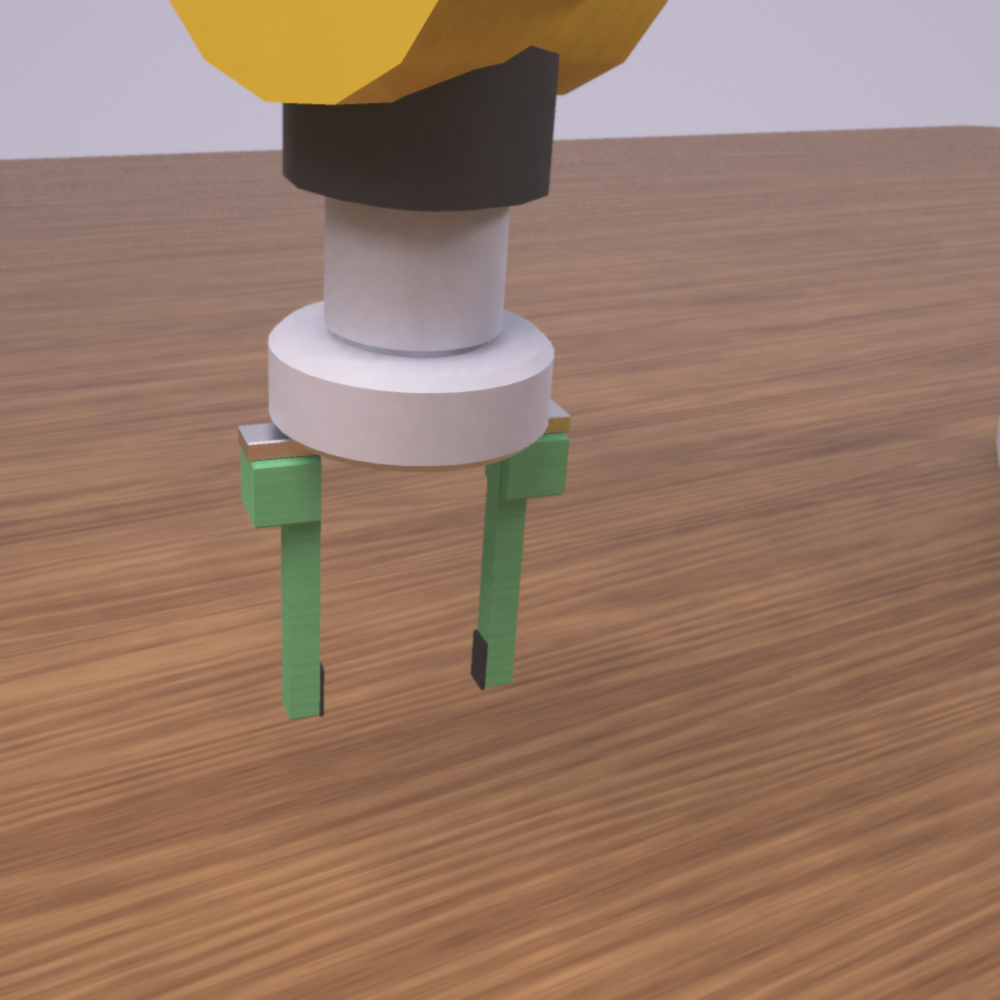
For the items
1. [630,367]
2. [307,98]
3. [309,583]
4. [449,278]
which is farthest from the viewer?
[630,367]

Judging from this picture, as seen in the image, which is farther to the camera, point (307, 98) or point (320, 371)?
point (320, 371)

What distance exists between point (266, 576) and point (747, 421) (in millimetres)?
489

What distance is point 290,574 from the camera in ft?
1.303

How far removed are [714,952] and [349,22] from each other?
319mm

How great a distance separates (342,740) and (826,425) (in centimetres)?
63.0

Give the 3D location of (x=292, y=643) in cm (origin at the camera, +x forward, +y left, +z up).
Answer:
(40.8, 6.5, -4.5)

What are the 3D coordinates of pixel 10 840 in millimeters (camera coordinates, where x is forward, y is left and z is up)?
(506, 190, -132)

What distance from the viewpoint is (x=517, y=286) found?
68.89 inches

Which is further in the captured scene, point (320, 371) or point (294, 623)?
point (294, 623)

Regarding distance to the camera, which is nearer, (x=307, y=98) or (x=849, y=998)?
(x=307, y=98)

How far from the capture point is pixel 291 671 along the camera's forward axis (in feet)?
1.352

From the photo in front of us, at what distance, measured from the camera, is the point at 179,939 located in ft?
1.474

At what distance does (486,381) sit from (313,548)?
82 millimetres

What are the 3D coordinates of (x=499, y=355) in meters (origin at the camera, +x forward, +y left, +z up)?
(0.370, 0.000, 0.041)

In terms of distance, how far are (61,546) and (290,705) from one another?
17.62 inches

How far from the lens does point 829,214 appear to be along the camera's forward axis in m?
2.570

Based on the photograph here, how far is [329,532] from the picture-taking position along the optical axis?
32.95 inches

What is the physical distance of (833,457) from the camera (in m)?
0.995

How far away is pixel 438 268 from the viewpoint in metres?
0.351

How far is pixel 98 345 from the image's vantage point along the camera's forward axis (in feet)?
4.550

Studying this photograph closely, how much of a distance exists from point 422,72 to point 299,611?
0.173 meters

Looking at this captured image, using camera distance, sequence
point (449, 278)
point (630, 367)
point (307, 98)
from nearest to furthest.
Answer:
1. point (307, 98)
2. point (449, 278)
3. point (630, 367)
